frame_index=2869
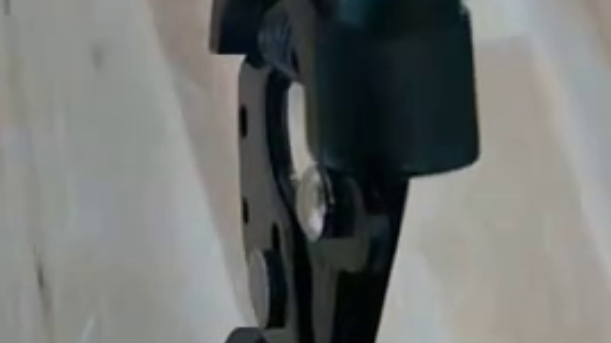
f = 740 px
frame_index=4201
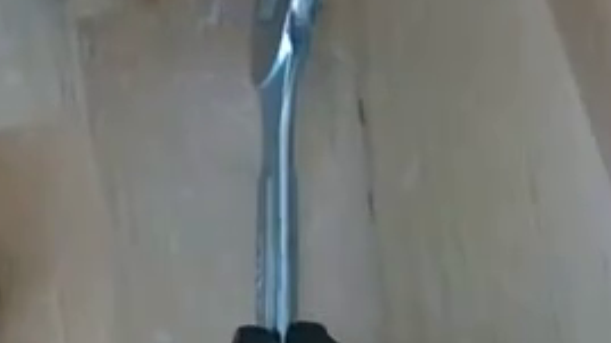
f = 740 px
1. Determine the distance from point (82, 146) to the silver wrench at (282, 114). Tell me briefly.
~3.8 centimetres
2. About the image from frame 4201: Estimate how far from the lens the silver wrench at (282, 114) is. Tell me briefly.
Somewhere near 13.5 centimetres.
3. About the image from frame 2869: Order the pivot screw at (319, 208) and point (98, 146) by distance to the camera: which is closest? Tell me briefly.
The pivot screw at (319, 208) is nearer the lens.
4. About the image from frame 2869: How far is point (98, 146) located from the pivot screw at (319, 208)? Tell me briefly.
Roughly 9.3 centimetres in a straight line.
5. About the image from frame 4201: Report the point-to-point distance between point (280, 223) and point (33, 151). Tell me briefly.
Close to 5.0 centimetres.
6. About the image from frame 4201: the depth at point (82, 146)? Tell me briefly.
13.6 centimetres or so.
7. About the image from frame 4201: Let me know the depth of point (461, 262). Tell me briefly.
The camera is 12.7 centimetres from point (461, 262).
